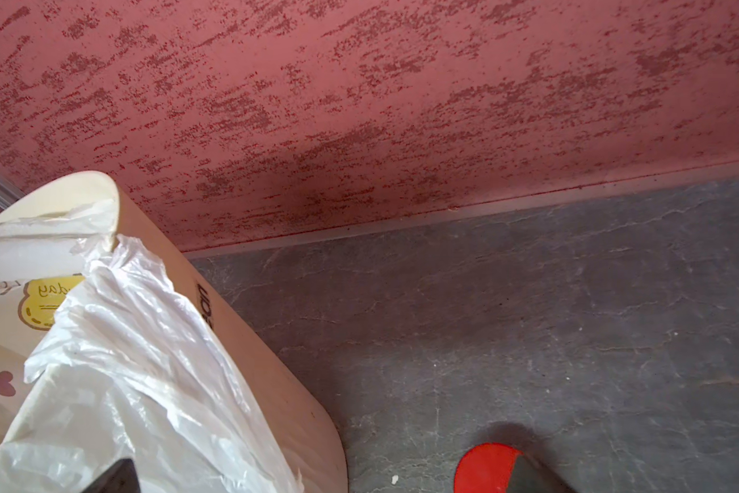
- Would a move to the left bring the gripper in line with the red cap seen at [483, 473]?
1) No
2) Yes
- 1
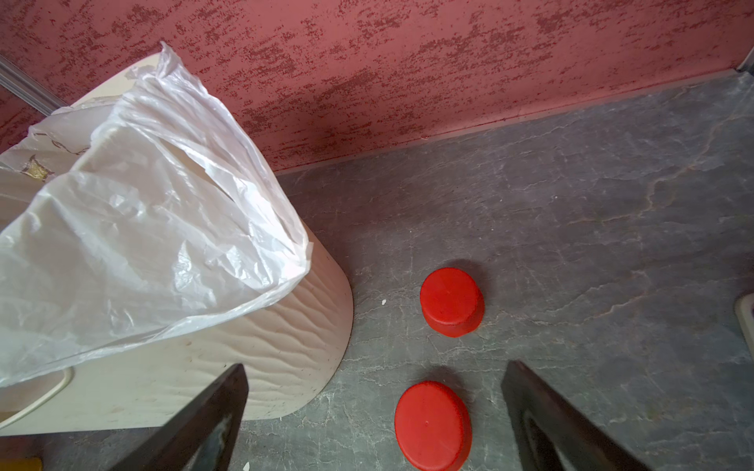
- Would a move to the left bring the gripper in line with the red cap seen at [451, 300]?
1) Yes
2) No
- 2
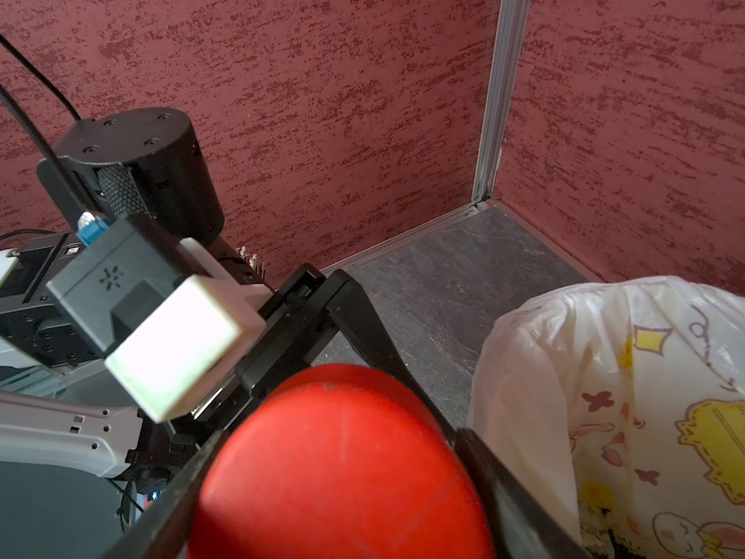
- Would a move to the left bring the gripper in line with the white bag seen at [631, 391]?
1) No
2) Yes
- 1
